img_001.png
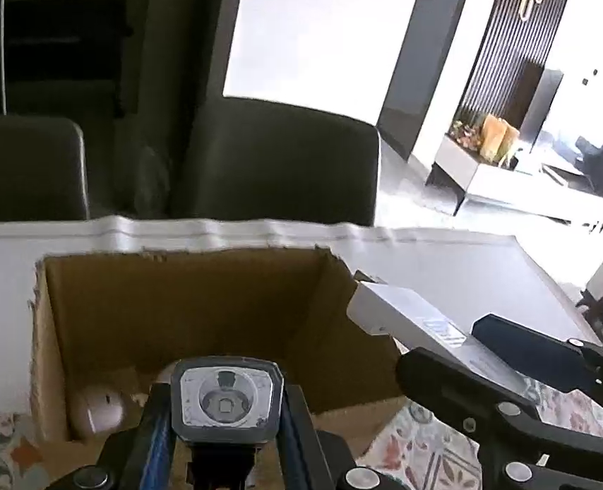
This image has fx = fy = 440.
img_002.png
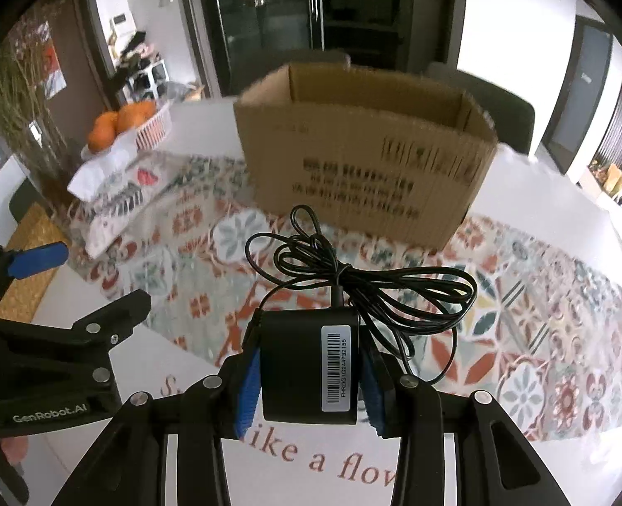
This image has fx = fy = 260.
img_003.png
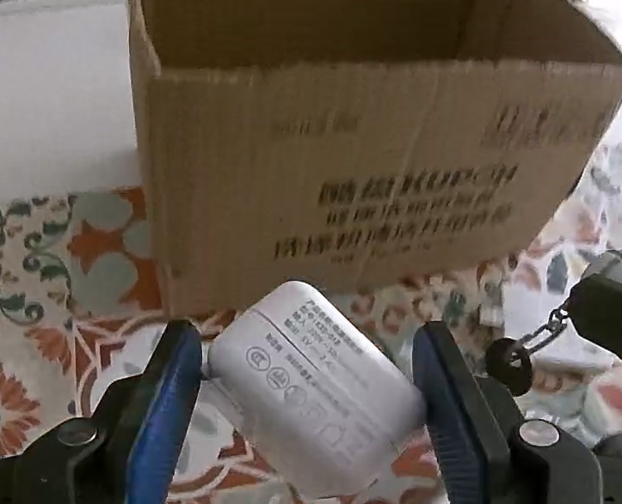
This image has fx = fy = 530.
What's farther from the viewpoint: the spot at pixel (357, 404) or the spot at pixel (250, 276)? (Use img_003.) spot at pixel (250, 276)
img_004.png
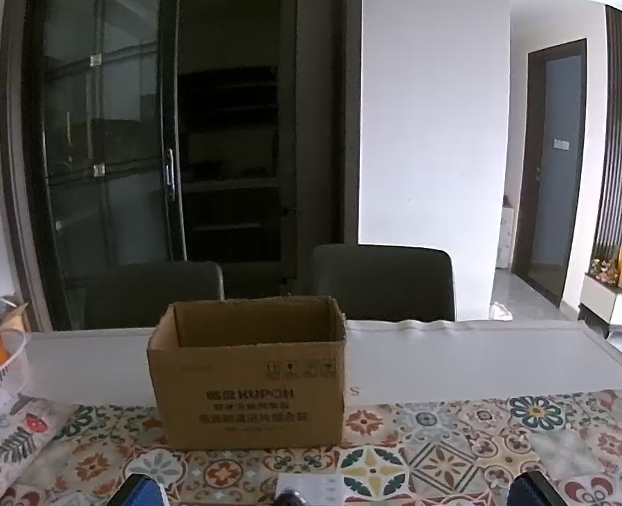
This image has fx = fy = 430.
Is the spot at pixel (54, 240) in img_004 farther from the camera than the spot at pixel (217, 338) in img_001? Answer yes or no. yes
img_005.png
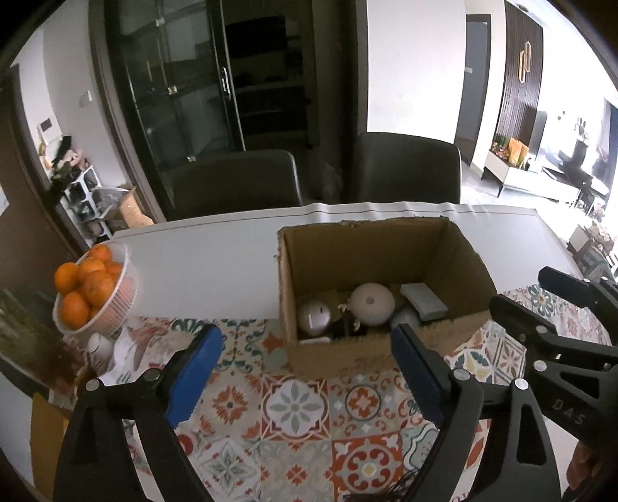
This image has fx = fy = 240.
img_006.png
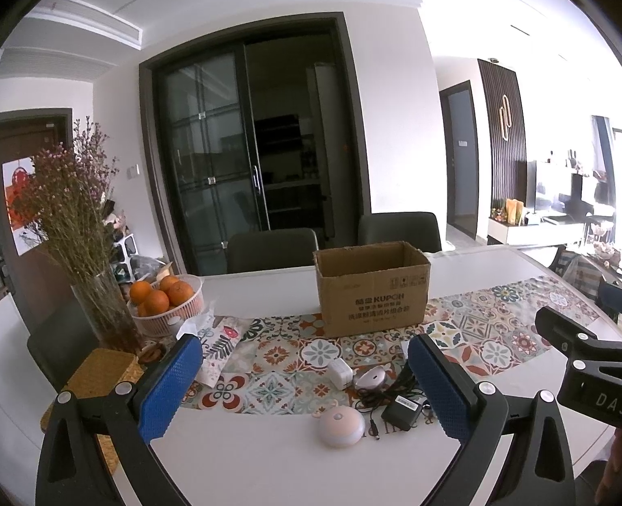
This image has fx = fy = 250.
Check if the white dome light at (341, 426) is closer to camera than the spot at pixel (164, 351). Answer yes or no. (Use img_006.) yes
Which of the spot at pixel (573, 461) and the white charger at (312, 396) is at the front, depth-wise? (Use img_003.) spot at pixel (573, 461)
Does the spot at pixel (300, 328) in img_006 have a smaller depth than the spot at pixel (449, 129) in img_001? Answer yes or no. yes
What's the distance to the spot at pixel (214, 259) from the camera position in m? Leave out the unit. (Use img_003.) 0.23
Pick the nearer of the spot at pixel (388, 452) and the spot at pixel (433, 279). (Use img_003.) spot at pixel (388, 452)
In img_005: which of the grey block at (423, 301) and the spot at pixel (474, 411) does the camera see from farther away grey block at (423, 301)
